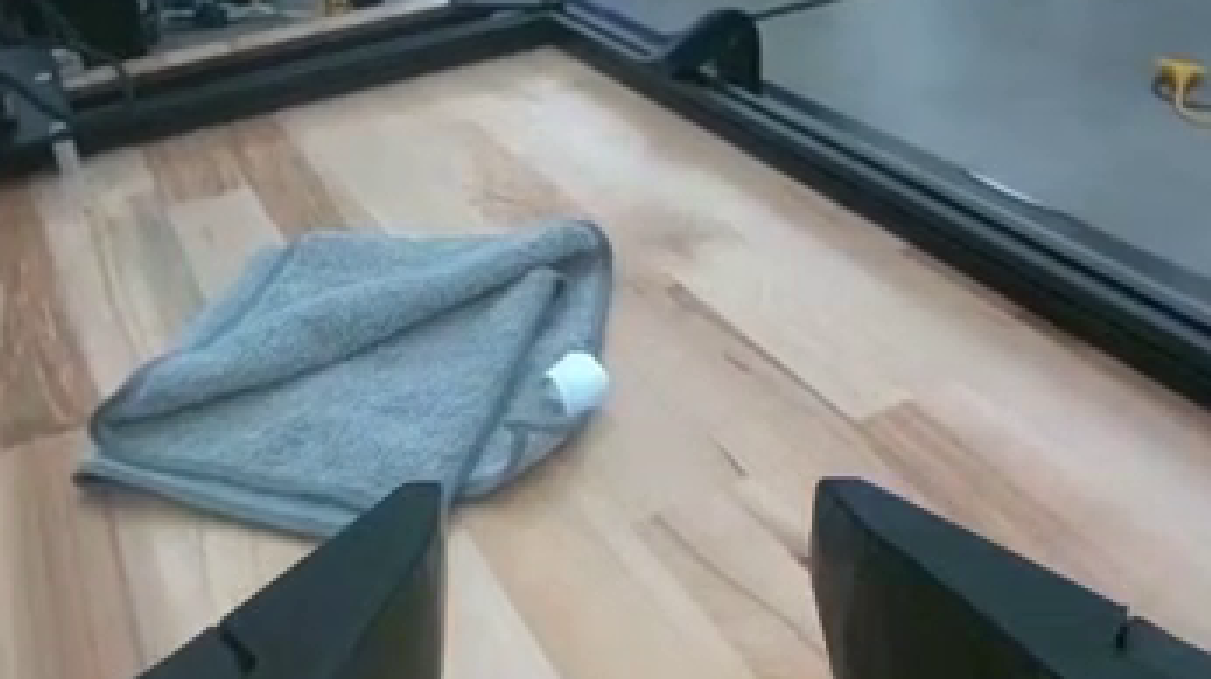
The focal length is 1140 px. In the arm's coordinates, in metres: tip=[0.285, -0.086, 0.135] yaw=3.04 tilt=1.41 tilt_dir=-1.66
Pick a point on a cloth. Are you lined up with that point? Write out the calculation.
Cloth: pixel (344, 386)
Going straight down, the gripper lands: below the image
Gap right in the image: about -0.081 m
Gap up in the image: about 0.251 m
Image right, in the arm's axes = (cos(yaw), sin(yaw)) = (cos(3.04), sin(3.04)) = (-0.995, 0.101)
Image up, in the arm's axes = (-sin(yaw), cos(yaw)) = (-0.101, -0.995)
Move = gap right * image right + gap up * image up = -0.081 * (-0.995, 0.101) + 0.251 * (-0.101, -0.995) = (0.055, -0.258) m
Target = tip + move = (0.285, -0.086) + (0.055, -0.258) = (0.340, -0.344) m
Distance to move = sqrt(0.055^2 + (-0.258)^2) = 0.264 m
Lined up (within 0.02 m)? 0.264 >= 0.02, so no
